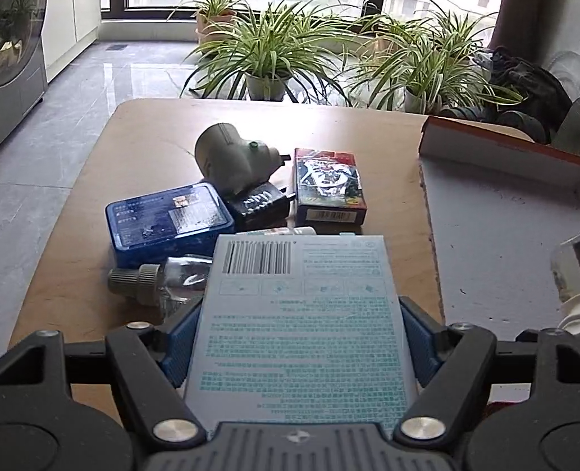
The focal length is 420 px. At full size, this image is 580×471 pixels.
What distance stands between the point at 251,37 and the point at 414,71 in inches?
20.12

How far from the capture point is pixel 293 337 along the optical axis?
4.49 inches

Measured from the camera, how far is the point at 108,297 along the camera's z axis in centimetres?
26.8

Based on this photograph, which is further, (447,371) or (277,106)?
(277,106)

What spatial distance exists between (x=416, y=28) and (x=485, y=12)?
20.42 inches

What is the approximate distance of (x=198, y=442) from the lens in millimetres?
60

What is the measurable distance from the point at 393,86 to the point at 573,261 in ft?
3.440

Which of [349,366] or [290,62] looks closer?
[349,366]

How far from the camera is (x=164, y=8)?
165.8 centimetres

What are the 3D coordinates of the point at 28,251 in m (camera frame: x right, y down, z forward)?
(-0.544, 0.040, 0.750)

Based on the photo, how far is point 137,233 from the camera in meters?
0.271

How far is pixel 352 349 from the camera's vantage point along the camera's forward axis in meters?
0.111

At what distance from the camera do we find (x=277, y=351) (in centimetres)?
11.1

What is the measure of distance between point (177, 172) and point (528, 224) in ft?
1.144

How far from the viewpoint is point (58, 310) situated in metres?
0.254

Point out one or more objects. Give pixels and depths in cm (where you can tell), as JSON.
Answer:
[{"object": "colourful card box", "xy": [330, 186], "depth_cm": 35.6}, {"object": "table", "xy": [388, 164], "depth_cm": 42.8}, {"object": "blue tin", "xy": [169, 220], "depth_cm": 28.4}, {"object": "clear bottle", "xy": [166, 279]}, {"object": "teal box", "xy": [301, 321], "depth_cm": 11.9}]

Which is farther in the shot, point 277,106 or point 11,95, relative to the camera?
point 11,95

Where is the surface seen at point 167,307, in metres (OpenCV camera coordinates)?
(-0.076, 0.045, 0.250)
